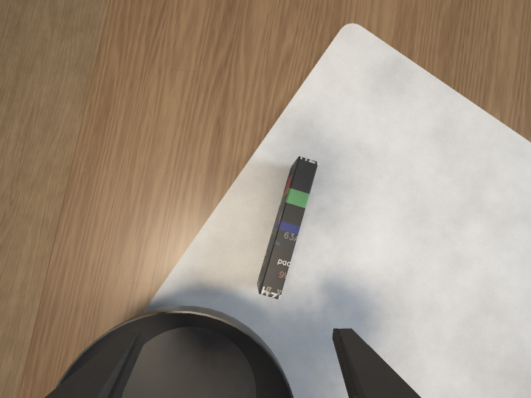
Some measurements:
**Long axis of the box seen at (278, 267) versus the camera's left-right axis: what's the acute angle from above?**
73 deg

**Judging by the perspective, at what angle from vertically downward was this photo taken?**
6 deg

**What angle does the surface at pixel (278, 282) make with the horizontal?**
0 deg

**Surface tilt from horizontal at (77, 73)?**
0 deg

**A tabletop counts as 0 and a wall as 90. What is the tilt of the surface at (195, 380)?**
0 deg

